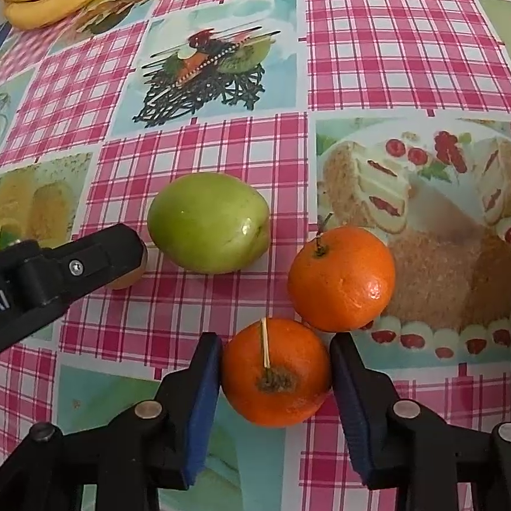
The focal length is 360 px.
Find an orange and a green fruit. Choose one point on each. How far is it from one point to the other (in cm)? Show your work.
Orange: pixel (340, 280), depth ≈ 10.6 cm
Green fruit: pixel (210, 222), depth ≈ 12.2 cm
Offset in the image plane ≈ 4.6 cm
Depth offset = 12.2 - 10.6 = 1.6 cm
Straight-line distance = sqrt(offset in the image plane^2 + depth offset^2) = sqrt(4.6^2 + 1.6^2) = 4.9 cm
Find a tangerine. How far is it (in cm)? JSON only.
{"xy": [285, 393], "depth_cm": 10.0}
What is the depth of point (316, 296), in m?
0.109
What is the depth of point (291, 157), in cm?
16.1
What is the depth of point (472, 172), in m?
0.141
